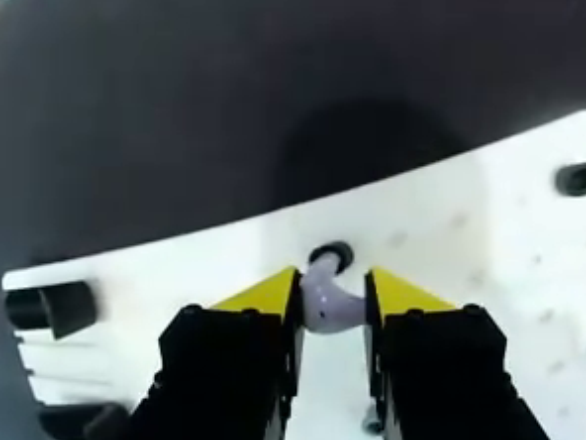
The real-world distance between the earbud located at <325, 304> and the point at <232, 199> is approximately 6.9 cm.
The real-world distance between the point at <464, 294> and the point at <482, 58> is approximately 7.7 cm.
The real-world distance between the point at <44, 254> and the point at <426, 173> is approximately 19.3 cm.
